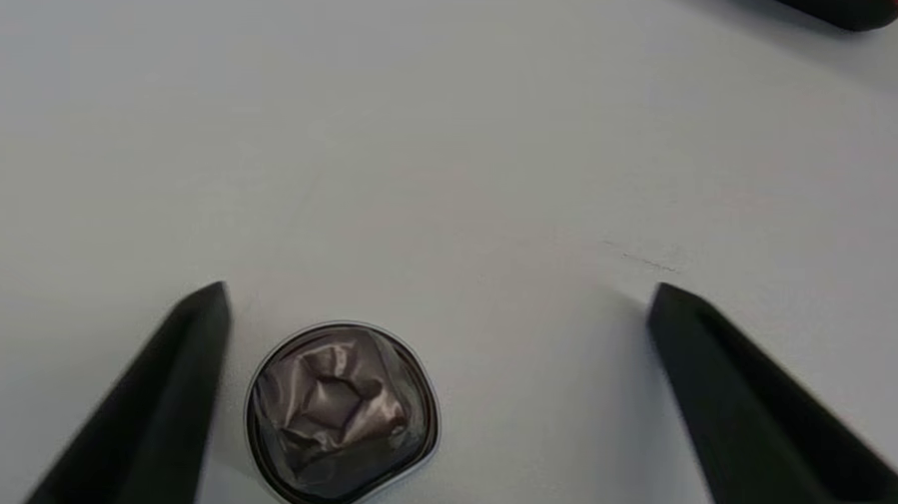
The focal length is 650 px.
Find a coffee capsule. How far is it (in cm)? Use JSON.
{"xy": [341, 418], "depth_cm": 9.5}
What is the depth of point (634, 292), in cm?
13.2
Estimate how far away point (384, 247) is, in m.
0.13
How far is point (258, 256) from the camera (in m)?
0.13
